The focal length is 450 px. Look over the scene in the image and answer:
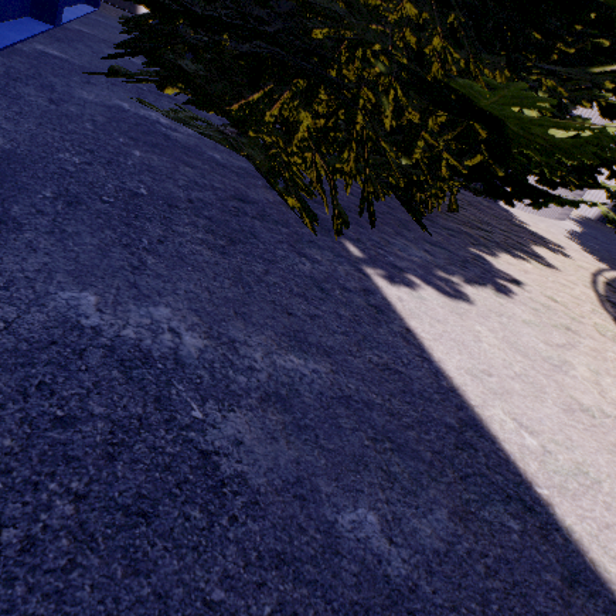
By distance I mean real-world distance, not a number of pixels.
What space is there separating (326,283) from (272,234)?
0.78 m

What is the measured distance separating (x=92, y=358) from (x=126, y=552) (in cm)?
84

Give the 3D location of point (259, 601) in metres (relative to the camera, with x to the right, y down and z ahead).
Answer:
(-0.15, 0.88, 1.49)

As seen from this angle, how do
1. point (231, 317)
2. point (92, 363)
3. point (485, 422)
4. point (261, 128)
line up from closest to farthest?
point (92, 363), point (231, 317), point (485, 422), point (261, 128)

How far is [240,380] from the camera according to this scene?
2.26m

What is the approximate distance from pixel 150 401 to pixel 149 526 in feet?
1.73

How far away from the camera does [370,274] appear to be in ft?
13.8

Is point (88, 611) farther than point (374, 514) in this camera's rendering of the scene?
No

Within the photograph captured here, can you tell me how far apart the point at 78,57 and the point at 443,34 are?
251 inches

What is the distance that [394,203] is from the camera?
24.0 ft

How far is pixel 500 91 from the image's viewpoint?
274cm

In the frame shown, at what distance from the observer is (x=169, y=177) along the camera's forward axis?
416 cm

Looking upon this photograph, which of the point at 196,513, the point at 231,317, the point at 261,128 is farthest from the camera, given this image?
the point at 261,128

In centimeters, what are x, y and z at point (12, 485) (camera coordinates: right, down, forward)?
(-92, 54, 142)

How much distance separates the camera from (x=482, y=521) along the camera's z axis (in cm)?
220

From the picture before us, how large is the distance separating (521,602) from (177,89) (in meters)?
3.95

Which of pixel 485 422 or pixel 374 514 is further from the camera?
pixel 485 422

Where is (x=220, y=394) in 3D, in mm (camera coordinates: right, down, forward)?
(-412, 386, 2125)

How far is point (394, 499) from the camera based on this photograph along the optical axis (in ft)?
6.82

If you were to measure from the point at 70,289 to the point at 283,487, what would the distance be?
1.43 m

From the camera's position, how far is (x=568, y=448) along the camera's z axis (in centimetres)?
308

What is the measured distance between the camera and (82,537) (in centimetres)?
140
